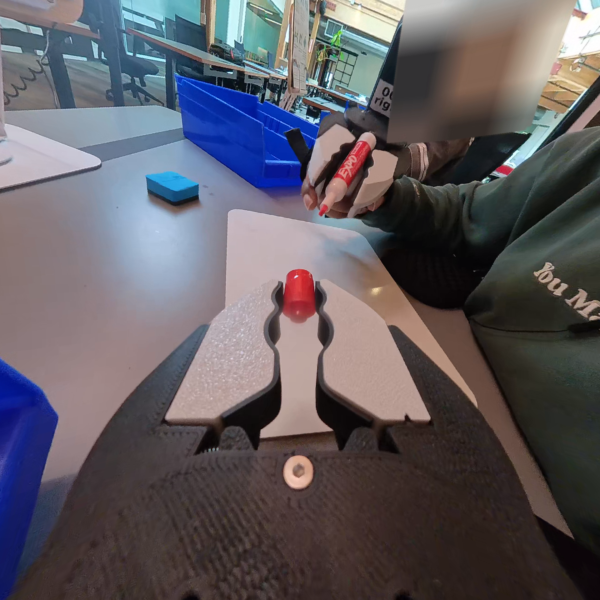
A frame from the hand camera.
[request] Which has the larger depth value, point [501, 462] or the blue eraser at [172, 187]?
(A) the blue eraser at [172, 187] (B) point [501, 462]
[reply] (A)
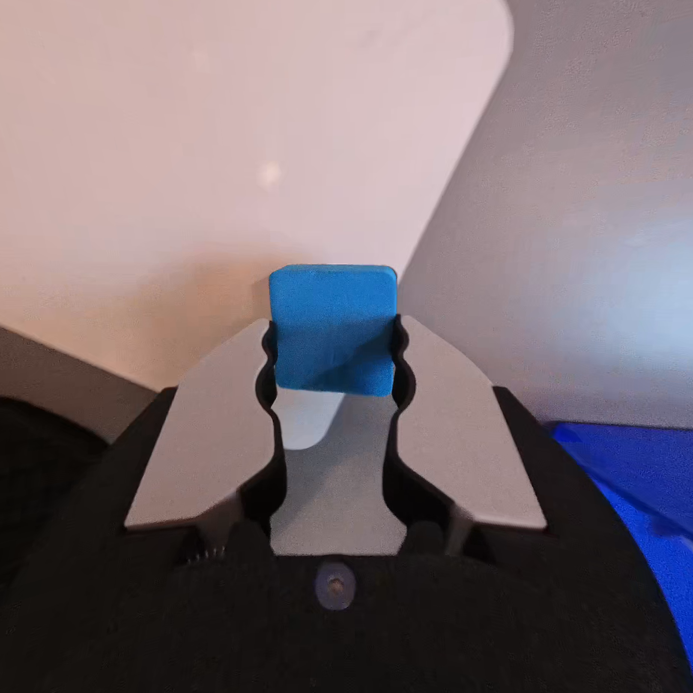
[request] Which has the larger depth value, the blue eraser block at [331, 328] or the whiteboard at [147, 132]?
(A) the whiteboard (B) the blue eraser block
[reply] (A)
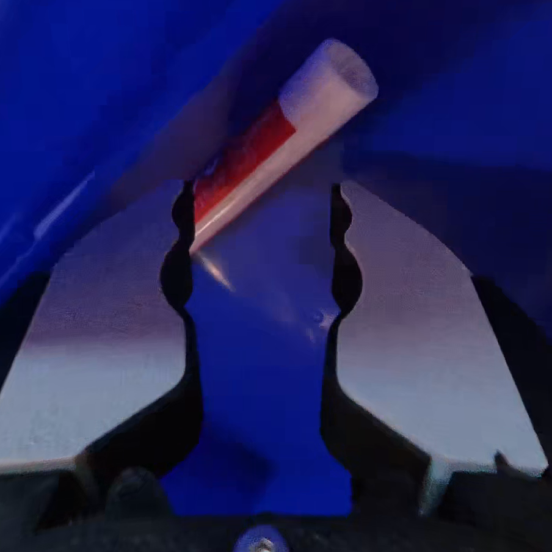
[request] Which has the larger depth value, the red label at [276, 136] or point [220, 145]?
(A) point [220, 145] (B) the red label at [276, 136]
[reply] (A)
